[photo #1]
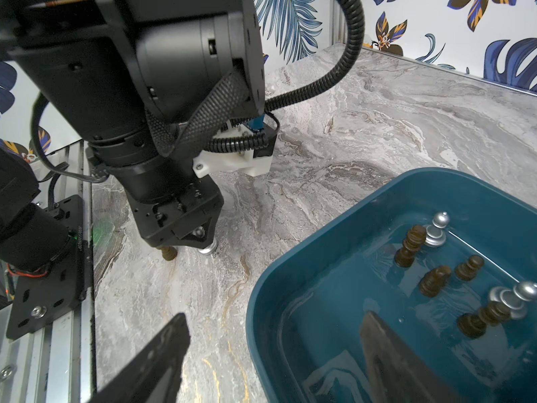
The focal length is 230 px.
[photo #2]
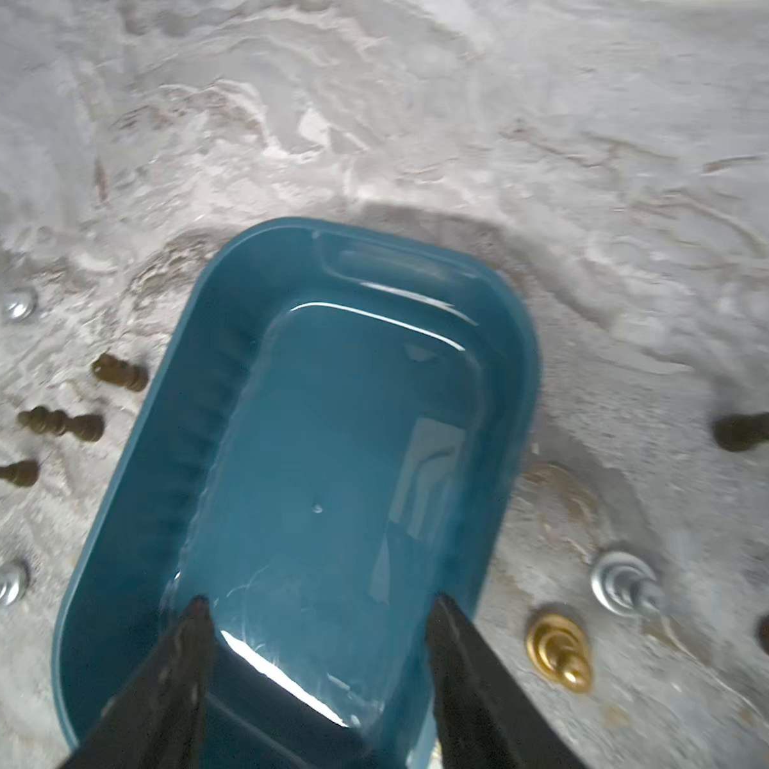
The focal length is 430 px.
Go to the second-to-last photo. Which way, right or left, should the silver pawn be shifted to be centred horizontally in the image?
left
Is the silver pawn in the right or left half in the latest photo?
left
